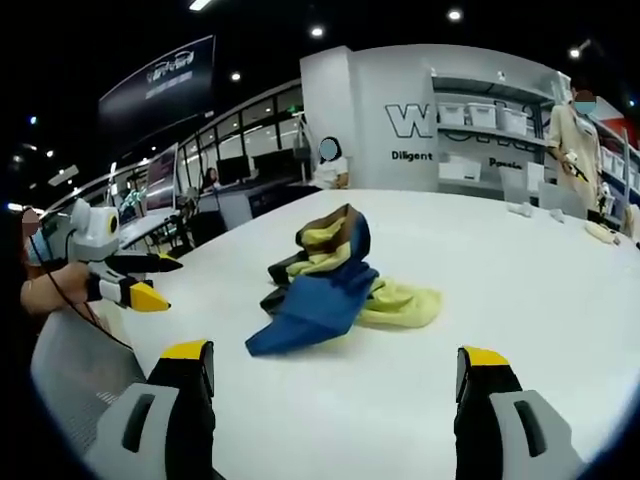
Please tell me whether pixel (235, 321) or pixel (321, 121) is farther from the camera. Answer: Pixel (321, 121).
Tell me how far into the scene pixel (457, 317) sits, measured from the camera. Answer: Approx. 0.24 m.
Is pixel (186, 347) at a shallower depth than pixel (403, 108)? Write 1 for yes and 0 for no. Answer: 1
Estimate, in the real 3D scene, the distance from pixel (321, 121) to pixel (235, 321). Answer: Approx. 2.72 m.
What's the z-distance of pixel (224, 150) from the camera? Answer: Approx. 4.16 m.
